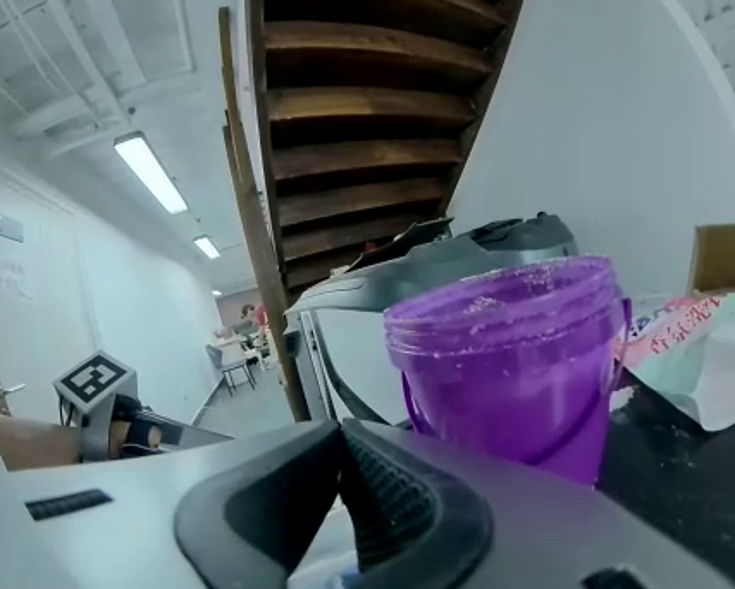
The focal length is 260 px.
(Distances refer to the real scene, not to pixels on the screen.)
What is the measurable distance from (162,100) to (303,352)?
6.264ft

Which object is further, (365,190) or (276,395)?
(276,395)

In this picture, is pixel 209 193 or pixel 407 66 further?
pixel 209 193

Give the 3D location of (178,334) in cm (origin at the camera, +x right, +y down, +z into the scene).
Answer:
(-240.8, 52.2, 280.8)

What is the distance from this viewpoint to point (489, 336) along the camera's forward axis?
11.5 centimetres

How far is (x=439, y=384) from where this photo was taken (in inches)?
5.51

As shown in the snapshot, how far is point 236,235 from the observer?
402.3 cm

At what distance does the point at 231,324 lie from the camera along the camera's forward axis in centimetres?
397.9

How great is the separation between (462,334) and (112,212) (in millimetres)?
3229

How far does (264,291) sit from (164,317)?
6.881 ft

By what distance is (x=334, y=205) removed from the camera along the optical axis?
1.45m

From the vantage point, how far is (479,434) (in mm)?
134

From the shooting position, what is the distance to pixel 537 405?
0.378 ft

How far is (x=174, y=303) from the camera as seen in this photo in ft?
9.53

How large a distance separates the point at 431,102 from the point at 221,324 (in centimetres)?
418.8

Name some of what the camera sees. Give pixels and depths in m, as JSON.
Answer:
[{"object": "bucket", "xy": [508, 357], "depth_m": 0.113}]

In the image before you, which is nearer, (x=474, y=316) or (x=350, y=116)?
(x=474, y=316)

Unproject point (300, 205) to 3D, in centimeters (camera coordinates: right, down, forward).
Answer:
(-36.9, -49.5, 136.7)
